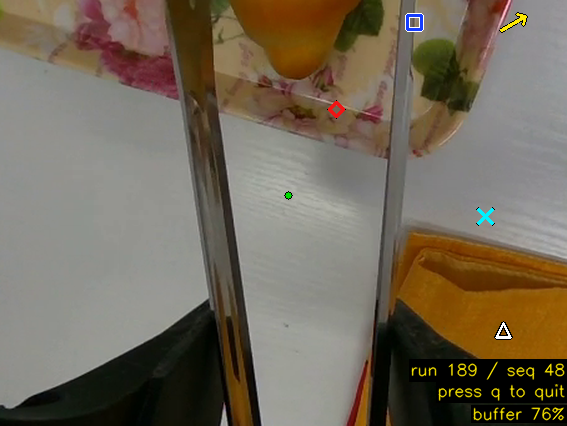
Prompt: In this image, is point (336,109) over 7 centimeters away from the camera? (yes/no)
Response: Yes

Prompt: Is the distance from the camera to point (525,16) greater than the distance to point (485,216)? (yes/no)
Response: No

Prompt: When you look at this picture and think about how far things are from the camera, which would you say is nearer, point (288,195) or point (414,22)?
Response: point (414,22)

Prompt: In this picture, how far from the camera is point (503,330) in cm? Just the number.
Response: 18.6

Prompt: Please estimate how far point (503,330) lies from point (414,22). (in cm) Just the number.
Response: 12.1

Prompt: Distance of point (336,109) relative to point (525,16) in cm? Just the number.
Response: 6.8

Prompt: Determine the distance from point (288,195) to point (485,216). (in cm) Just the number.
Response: 7.8

